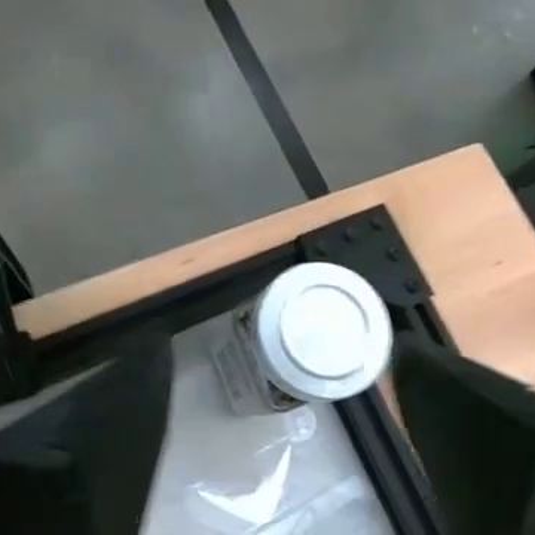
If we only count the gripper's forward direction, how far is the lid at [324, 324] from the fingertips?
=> Around 4.3 cm forward.
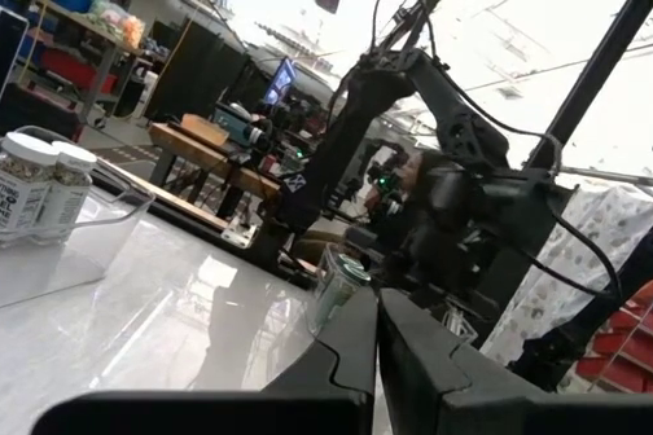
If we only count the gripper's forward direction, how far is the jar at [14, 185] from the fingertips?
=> Around 30.1 cm forward.
